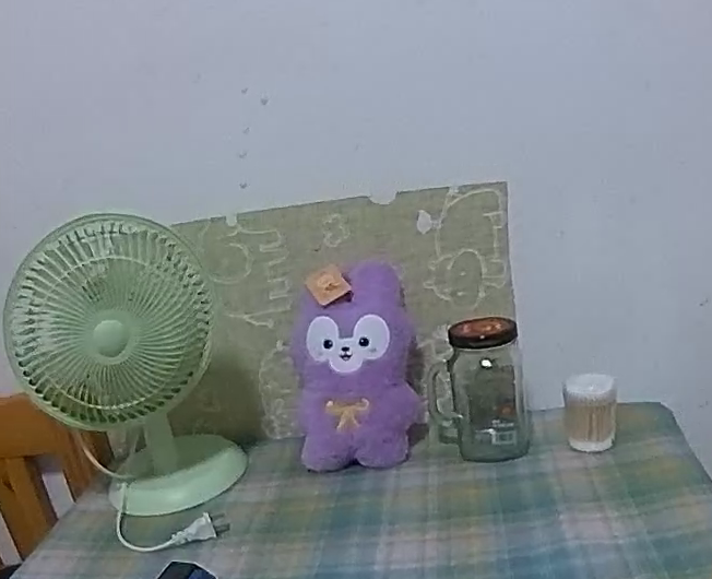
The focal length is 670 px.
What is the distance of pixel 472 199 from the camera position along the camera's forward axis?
74.8 centimetres

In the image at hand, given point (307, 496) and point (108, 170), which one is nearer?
point (307, 496)

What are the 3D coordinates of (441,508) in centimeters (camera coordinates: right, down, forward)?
(7.7, 20.5, 60.6)

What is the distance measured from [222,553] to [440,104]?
1.704 ft

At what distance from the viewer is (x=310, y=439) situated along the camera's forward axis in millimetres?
722

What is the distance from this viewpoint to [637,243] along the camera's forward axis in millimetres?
729

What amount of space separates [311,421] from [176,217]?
11.68 inches

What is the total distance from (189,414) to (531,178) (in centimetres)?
51.5

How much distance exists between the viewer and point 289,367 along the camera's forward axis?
0.820m

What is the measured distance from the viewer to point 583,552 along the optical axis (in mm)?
495

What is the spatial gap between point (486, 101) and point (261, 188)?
0.273 m

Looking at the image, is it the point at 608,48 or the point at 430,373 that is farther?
the point at 430,373

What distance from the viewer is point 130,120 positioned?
78.1 centimetres

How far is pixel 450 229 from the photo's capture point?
75.9 cm

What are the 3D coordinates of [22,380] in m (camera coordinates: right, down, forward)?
(-0.335, 0.077, 0.605)

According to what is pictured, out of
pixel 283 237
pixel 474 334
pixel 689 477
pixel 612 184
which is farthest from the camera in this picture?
pixel 283 237

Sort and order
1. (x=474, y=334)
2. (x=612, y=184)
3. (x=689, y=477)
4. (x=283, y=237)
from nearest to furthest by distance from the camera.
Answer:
(x=689, y=477) → (x=474, y=334) → (x=612, y=184) → (x=283, y=237)

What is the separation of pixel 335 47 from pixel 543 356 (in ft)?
1.431

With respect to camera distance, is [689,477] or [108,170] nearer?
[689,477]

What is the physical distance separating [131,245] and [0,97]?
0.398 meters

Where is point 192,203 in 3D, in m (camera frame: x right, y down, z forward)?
(-0.198, -0.105, 0.791)

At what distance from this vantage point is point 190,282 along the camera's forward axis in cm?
64.4

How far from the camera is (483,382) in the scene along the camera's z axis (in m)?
0.676
